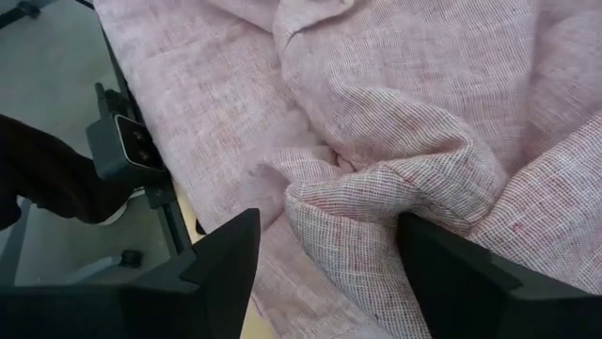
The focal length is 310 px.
Q: Kindly provide the distance between the spot at pixel (85, 22) and the spot at pixel (200, 99). Answer in centimeters. No need to be exact. Just the number.
A: 141
Q: depth of the spot at pixel (34, 88)
Answer in centimeters. No need to be exact. Just the number.
A: 121
Q: Of the spot at pixel (380, 315) and the spot at pixel (200, 99), which lies nearer to the camera?
A: spot at pixel (380, 315)
Q: Is the spot at pixel (514, 20) set back farther from the camera than the spot at pixel (91, 103)?
A: no
Q: what's the gap in depth from the spot at pixel (178, 18) to the spot at pixel (85, 22)
Answer in centimeters. No need to be exact. Just the number.
A: 98
Q: How far apart are the spot at pixel (380, 315) and the spot at pixel (178, 18) in real space, point to point, in centimeters? No need to be exact. Just the number.
A: 27
